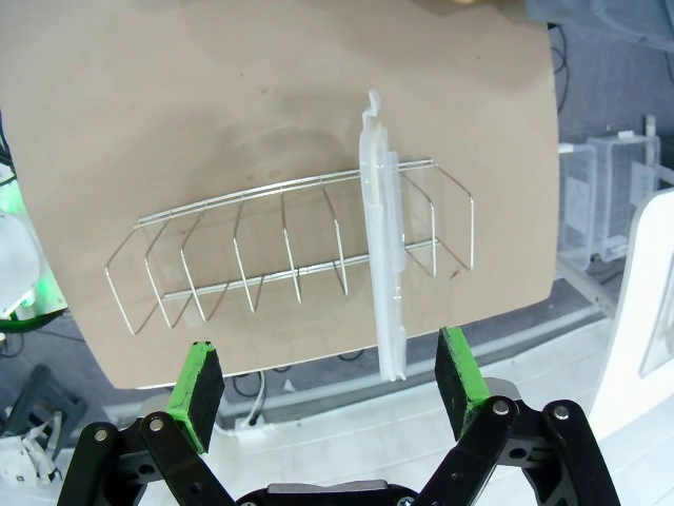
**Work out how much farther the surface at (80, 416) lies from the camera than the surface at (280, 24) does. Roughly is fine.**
about 126 centimetres

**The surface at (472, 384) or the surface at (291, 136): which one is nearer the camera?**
the surface at (472, 384)

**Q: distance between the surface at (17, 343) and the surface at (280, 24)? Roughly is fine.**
about 207 centimetres

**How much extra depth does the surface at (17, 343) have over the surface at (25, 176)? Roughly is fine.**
about 111 centimetres

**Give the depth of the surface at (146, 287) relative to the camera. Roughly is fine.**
about 38 centimetres

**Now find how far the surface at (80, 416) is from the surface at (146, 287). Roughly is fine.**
about 183 centimetres

